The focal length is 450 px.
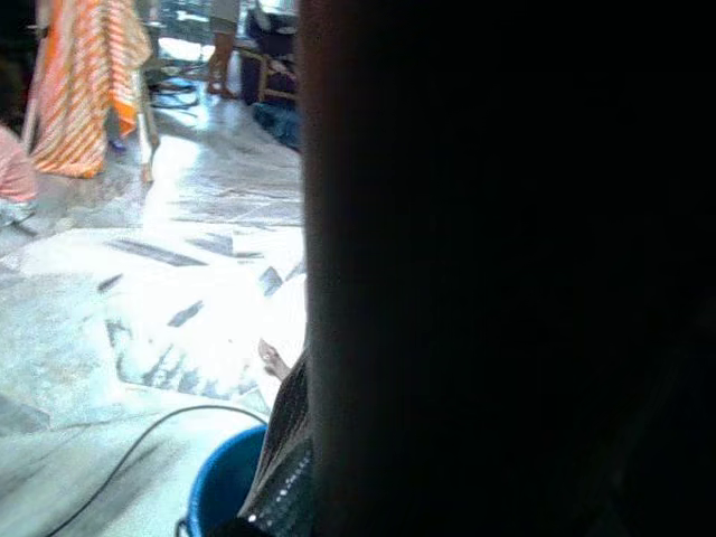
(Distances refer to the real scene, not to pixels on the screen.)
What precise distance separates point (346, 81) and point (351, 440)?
0.046m

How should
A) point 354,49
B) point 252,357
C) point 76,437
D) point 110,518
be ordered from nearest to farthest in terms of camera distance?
point 354,49 → point 110,518 → point 76,437 → point 252,357

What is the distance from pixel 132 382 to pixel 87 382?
3.64 inches

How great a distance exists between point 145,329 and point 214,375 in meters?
0.252

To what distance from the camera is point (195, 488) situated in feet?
1.986

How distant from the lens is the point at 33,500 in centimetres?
80.3

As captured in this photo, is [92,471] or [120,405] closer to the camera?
[92,471]

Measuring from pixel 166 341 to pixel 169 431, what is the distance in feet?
0.948

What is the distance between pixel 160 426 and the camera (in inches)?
38.13

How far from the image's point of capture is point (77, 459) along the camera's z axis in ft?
2.872

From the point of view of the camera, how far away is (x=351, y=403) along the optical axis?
6.1 centimetres

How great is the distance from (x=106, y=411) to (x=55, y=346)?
25.7 centimetres

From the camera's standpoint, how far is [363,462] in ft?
0.200

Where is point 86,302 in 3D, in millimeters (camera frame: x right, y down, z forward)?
(-750, 114, 1254)

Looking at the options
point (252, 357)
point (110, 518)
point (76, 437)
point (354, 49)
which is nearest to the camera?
point (354, 49)

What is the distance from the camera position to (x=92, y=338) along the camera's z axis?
3.765ft

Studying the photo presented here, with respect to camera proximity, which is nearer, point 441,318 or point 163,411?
point 441,318

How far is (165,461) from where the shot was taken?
903 millimetres

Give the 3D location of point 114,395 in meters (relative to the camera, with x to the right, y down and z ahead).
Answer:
(-0.543, 0.299, 1.013)

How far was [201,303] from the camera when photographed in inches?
53.24

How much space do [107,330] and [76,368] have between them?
0.475 ft

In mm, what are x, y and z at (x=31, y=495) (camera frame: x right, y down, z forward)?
(-579, 415, 810)
